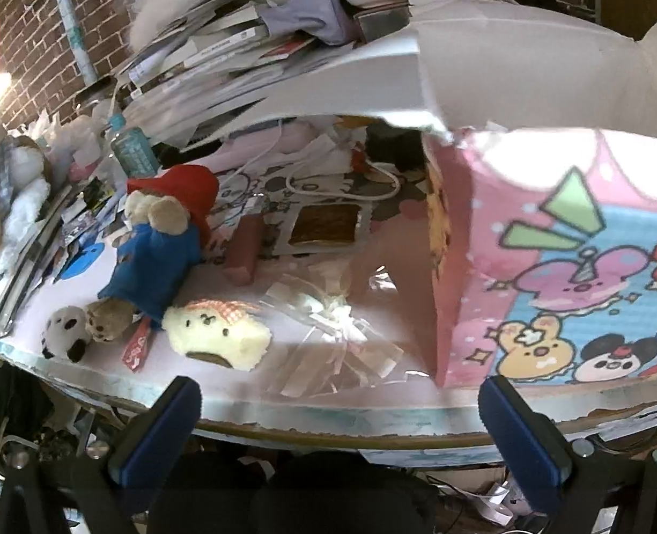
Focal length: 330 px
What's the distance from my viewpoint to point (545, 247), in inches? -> ~2.6 inches.
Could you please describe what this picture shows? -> A cluttered table holds several small plush toys, clear plastic wrapping, a white cable, piles of papers and a pink box with cartoon characters, with a gripper's two dark jaws in the foreground.
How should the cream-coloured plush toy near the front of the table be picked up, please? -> Squeeze its soft body gently from both sides.
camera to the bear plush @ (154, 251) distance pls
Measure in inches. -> ~8.0 inches.
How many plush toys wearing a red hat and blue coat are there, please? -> Just one.
